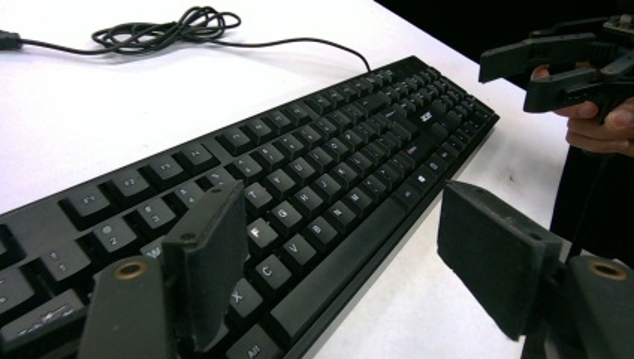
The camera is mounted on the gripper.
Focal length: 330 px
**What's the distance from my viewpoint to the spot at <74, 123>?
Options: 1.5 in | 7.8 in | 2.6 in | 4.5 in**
7.8 in

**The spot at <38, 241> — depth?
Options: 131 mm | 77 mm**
131 mm

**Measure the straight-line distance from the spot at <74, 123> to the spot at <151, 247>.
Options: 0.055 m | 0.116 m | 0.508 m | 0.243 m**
0.116 m

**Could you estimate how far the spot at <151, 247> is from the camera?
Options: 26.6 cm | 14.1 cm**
14.1 cm

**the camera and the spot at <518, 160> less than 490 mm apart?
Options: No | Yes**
Yes

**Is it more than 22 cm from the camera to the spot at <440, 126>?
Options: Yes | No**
Yes

